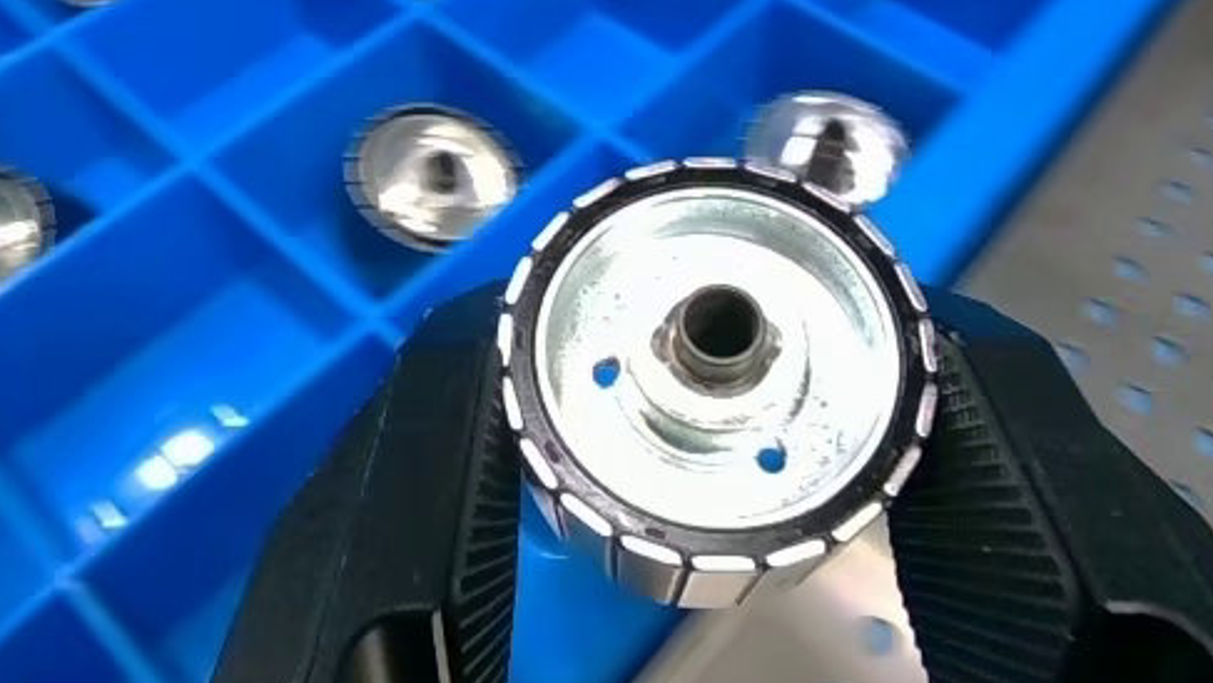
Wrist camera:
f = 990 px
Q: Does the metal roller surpass 0.94 in in width?
[A] Yes
[B] No
A: [A]
Q: Need depth of the metal roller from the camera.
[A] 2 in
[B] 3 in
A: [B]
